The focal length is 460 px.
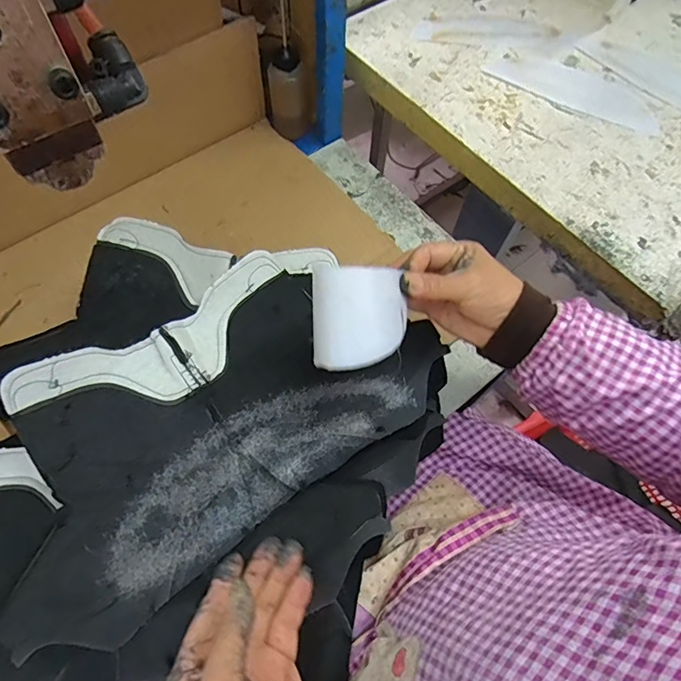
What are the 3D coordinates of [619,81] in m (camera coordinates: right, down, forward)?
(0.352, -0.327, 0.582)

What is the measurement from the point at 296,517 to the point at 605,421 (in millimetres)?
249

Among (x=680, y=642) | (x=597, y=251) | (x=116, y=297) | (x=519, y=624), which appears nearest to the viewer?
(x=680, y=642)

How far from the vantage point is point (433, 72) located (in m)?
0.58

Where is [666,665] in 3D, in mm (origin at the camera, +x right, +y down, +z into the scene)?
(131, 131, 185)

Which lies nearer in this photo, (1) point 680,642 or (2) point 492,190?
(1) point 680,642

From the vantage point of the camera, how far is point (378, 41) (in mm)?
596

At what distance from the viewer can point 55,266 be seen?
1.648 ft

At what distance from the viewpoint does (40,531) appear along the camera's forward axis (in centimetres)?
34.8

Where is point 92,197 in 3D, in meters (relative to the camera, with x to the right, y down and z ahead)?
(-0.290, -0.167, 0.540)

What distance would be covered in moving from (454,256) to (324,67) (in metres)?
0.31

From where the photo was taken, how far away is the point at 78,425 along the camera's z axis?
35.5 cm

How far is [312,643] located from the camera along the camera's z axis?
37.3 centimetres

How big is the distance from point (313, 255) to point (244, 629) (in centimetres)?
33.9

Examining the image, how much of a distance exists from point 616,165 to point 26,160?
0.57 m

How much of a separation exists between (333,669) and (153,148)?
1.886 feet

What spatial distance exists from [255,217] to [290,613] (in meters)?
0.41

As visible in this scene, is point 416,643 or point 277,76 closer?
point 416,643

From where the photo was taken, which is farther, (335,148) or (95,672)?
(335,148)

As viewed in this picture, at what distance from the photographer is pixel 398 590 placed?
0.40 meters

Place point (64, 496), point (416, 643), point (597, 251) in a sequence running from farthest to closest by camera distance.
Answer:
1. point (597, 251)
2. point (64, 496)
3. point (416, 643)

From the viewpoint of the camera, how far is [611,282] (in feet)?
1.55

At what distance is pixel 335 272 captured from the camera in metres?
0.31
